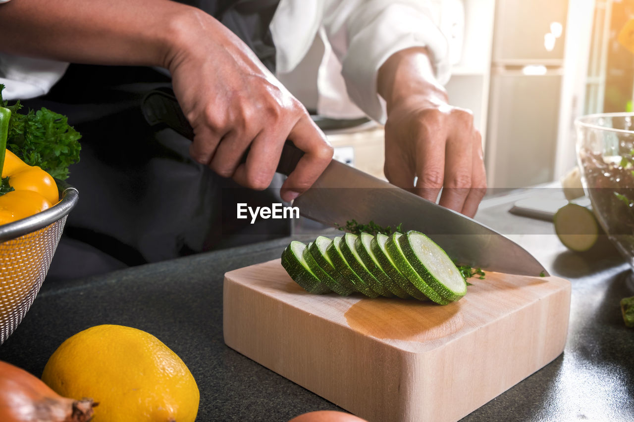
* **nearest pick (the sliced zucchini @ (x=433, y=265), pixel (x=165, y=313)):** the sliced zucchini @ (x=433, y=265)
* **the parsley sprig @ (x=367, y=228) or the cut vegetable in background in front:** the parsley sprig
* **depth margin the chef knife @ (x=373, y=202) over the lemon @ (x=124, y=376):** 211 mm
